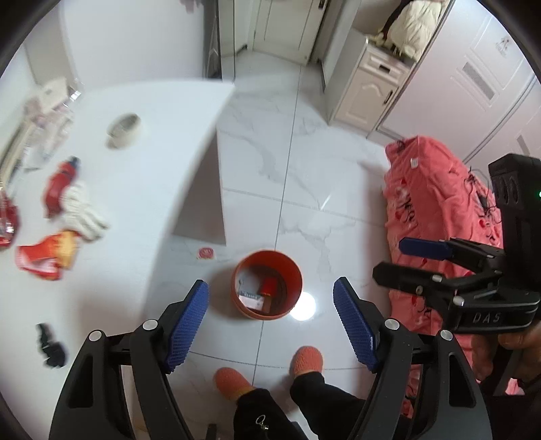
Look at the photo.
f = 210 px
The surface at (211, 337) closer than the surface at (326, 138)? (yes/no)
Yes
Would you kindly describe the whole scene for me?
This is a wide-angle view looking down at a room with a pale tiled floor and a white table on the left holding several small objects. A round reddish-brown container sits on the floor near the middle, with a person's feet just below it. Black gripper parts show along the bottom and right edges, and reddish patterned fabric is visible on the right.
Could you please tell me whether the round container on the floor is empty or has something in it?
It has something in it.
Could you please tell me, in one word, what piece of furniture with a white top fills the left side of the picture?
Table
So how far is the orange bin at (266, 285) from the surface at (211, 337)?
That's roughly 31.6 cm.
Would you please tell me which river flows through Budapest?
The Danube flows through Budapest.
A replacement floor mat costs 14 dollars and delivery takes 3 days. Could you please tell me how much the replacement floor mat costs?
14 dollars
